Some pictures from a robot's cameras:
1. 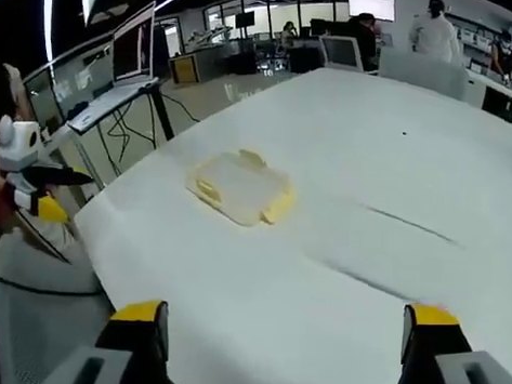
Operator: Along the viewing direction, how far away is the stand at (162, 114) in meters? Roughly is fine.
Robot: 0.78m
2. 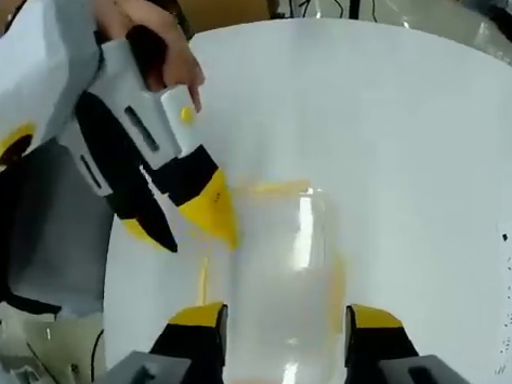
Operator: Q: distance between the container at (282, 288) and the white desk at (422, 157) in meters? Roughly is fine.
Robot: 0.24m
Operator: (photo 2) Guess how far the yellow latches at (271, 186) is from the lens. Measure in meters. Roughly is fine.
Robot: 0.27m
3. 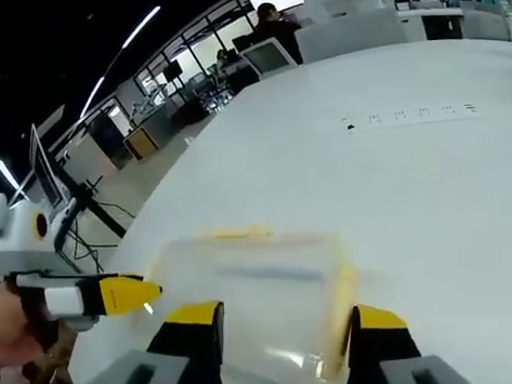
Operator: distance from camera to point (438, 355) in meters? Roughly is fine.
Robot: 0.09m
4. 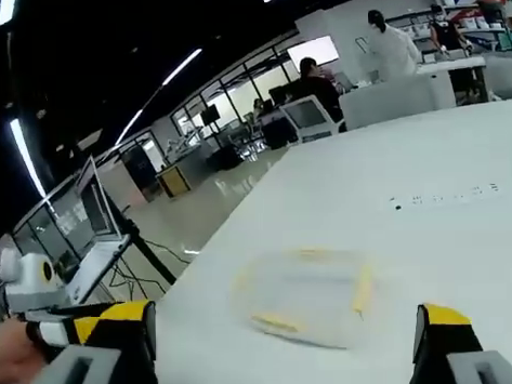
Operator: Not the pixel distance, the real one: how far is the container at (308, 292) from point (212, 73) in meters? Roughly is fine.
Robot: 5.95m
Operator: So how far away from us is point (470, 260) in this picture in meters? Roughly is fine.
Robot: 0.19m
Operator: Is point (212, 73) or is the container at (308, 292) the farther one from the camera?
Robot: point (212, 73)
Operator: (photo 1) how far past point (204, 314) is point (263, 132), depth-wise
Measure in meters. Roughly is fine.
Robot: 0.29m
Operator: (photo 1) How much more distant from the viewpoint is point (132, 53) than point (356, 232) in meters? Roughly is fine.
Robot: 0.28m
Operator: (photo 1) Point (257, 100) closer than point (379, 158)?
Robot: no
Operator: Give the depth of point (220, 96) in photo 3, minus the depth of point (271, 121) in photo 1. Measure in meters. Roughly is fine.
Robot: 4.01m
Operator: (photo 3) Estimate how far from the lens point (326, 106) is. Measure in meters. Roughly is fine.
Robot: 0.43m
